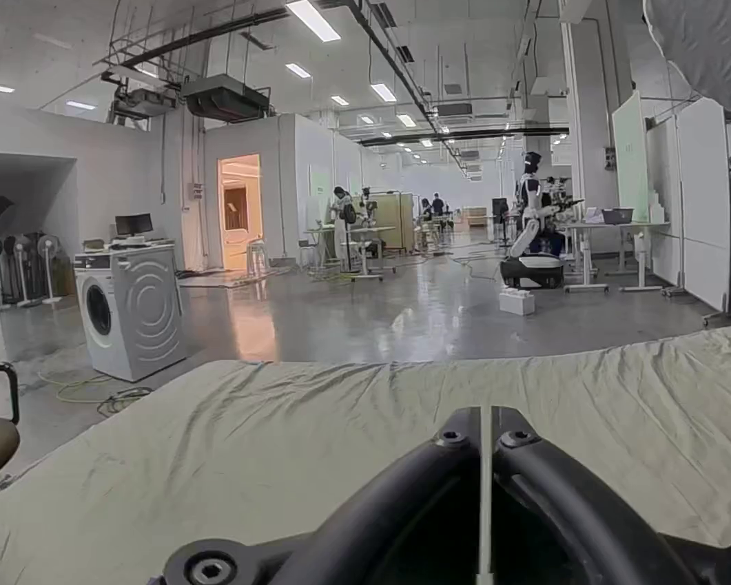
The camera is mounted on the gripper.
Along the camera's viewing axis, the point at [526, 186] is 395 centimeters out.
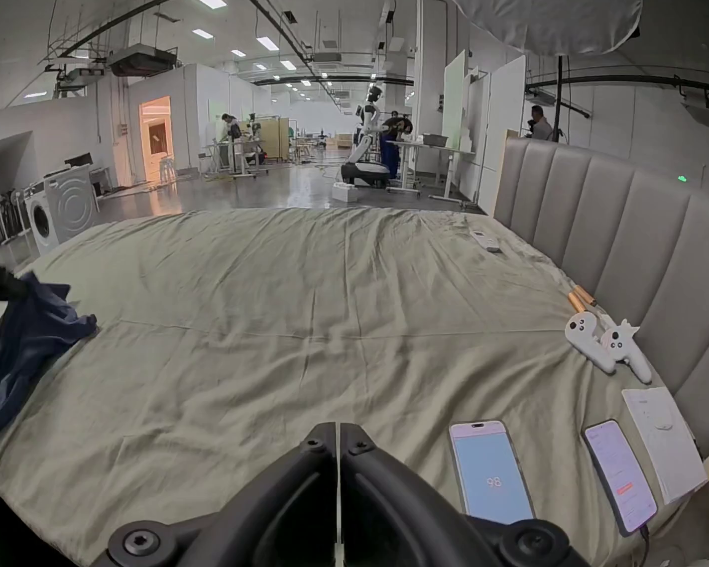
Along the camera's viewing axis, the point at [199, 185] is 483 centimeters out.
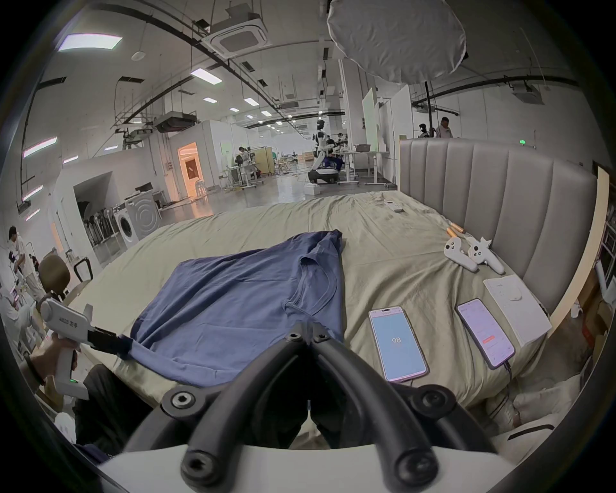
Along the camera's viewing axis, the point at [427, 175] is 73 centimeters out.
